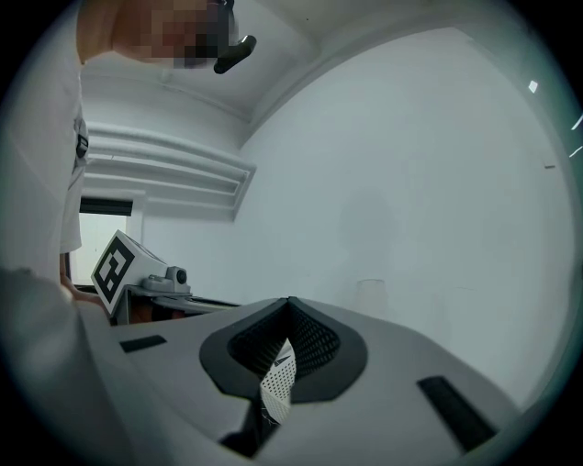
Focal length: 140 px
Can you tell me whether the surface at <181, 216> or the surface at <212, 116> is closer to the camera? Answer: the surface at <181, 216>
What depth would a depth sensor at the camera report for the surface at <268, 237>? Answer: 106.2 centimeters
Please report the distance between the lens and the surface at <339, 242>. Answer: 67.3 centimeters
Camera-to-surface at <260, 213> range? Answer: 115.4 centimeters
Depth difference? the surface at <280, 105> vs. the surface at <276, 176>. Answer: 20.1 centimeters
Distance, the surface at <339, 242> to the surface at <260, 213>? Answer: 73.0 centimeters
